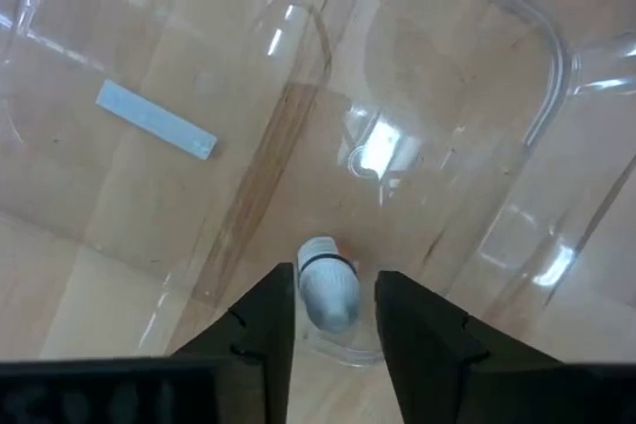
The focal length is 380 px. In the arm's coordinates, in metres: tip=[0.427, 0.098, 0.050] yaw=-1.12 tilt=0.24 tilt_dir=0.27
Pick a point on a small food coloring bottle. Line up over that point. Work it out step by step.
Small food coloring bottle: pixel (326, 283)
Going straight down, the gripper lands at: (340, 282)
Gap right in the image ≈ -0.004 m
Gap up in the image ≈ 0.001 m
Image right, in the arm's axes = (cos(yaw), sin(yaw)) = (cos(-1.12), sin(-1.12)) = (0.436, -0.900)
Image up, in the arm's axes = (-sin(yaw), cos(yaw)) = (0.900, 0.436)
Move = gap right · image right + gap up · image up = -0.004 · (0.436, -0.900) + 0.001 · (0.900, 0.436) = (-0.001, 0.004) m
New position = tip + move = (0.427, 0.098) + (-0.001, 0.004) = (0.426, 0.102) m
Distance to move = √((-0.001)² + 0.004²) = 0.004 m
Lined up before the move (within 0.02 m)? 0.004 < 0.02, so yes
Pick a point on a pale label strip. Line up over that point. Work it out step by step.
Pale label strip: pixel (156, 120)
Going straight down, the gripper lands at: (340, 282)
Gap right in the image ≈ -0.060 m
Gap up in the image ≈ 0.049 m
Image right, in the arm's axes = (cos(yaw), sin(yaw)) = (cos(-1.12), sin(-1.12)) = (0.436, -0.900)
Image up, in the arm's axes = (-sin(yaw), cos(yaw)) = (0.900, 0.436)
Move = gap right · image right + gap up · image up = -0.060 · (0.436, -0.900) + 0.049 · (0.900, 0.436) = (0.018, 0.075) m
New position = tip + move = (0.427, 0.098) + (0.018, 0.075) = (0.445, 0.173) m
Distance to move = √(0.018² + 0.075²) = 0.077 m
Lined up before the move (within 0.02 m)? 0.077 ≥ 0.02, so no
